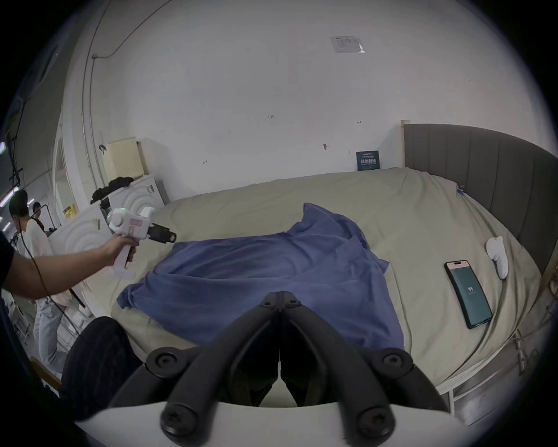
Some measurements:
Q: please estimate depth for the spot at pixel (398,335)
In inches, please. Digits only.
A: 5.8
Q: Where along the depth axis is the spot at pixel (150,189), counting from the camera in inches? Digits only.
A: 49.2
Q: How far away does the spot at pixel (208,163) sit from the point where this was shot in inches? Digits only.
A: 49.8
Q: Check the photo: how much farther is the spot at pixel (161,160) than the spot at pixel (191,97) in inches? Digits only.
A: 13.1
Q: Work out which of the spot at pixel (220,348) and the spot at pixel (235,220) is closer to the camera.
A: spot at pixel (220,348)
